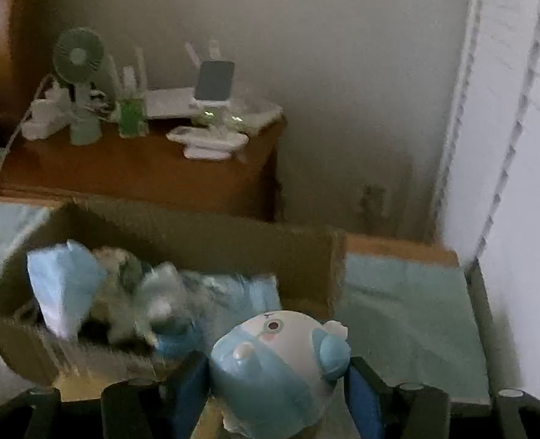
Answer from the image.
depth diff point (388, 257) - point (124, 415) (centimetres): 33.0
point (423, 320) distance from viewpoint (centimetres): 33.6
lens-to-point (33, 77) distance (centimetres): 83.4
